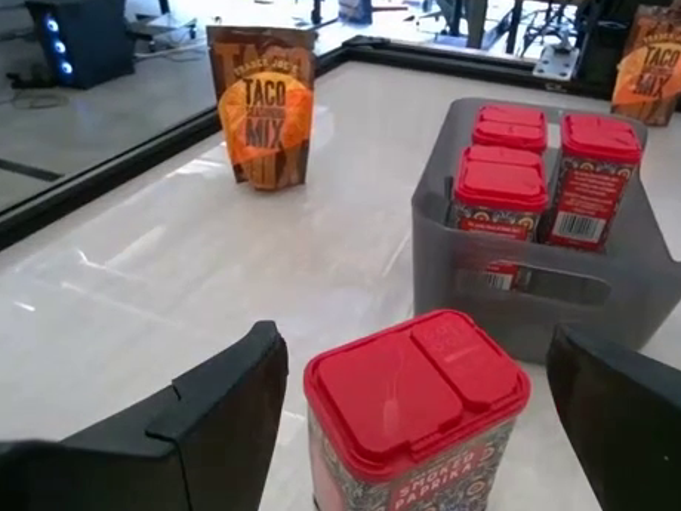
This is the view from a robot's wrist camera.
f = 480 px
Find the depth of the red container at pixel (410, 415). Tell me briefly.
The red container at pixel (410, 415) lies at roughly 13.3cm from the camera.
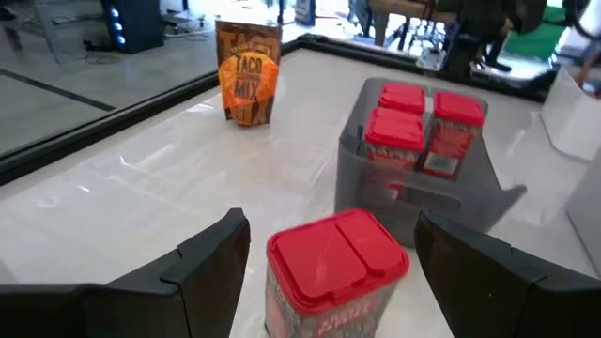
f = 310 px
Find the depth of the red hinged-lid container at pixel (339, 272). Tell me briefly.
The red hinged-lid container at pixel (339, 272) lies at roughly 14.4cm from the camera.
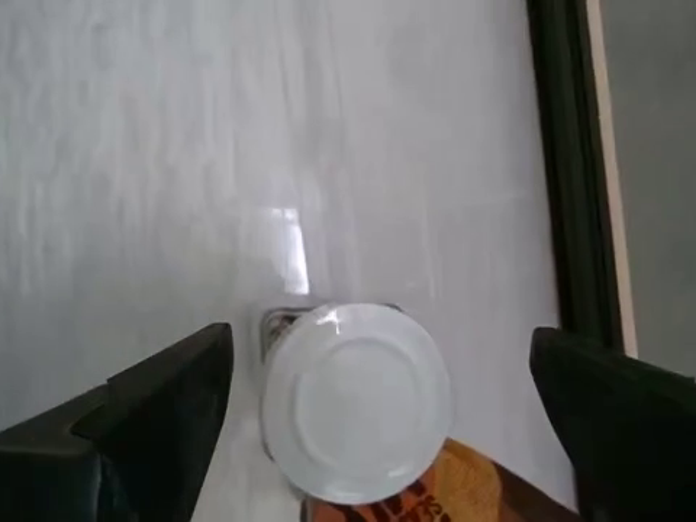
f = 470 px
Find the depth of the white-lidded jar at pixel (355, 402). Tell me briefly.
The white-lidded jar at pixel (355, 402) lies at roughly 10.5cm from the camera.
